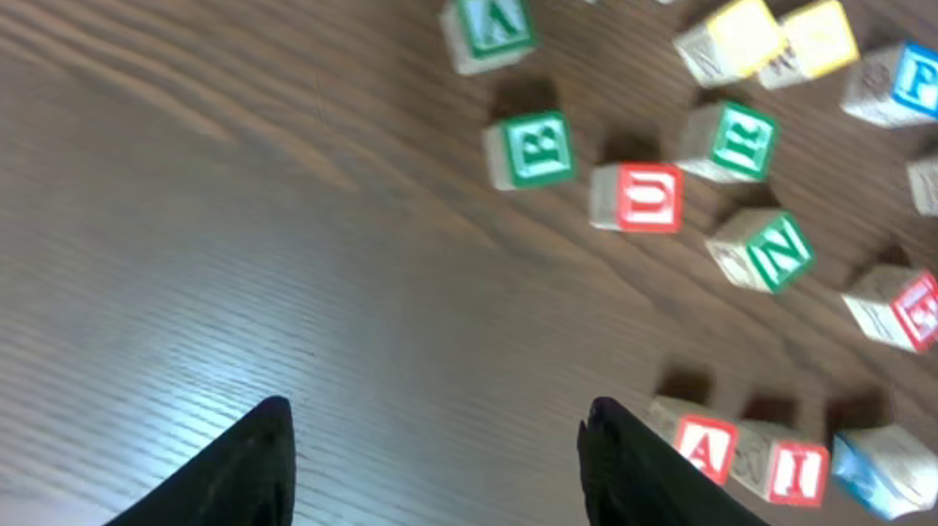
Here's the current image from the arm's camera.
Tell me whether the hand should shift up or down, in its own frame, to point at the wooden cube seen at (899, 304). down
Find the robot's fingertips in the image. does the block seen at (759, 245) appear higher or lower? higher
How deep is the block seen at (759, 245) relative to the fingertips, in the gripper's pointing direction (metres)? 0.172
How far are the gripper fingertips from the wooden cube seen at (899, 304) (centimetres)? 30.1
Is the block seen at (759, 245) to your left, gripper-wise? no
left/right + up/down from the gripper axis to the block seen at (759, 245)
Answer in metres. right 0.154 and down 0.057
